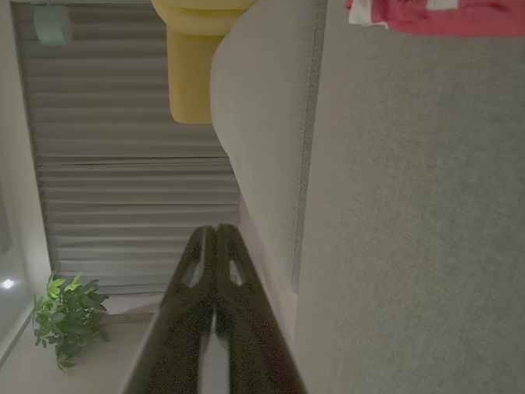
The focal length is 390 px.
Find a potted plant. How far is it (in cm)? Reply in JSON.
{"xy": [71, 309], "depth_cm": 341.6}
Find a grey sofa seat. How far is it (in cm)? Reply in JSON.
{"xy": [505, 325], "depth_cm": 14.4}
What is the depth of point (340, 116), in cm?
30.3
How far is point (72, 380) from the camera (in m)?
3.170
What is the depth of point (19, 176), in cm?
377.9
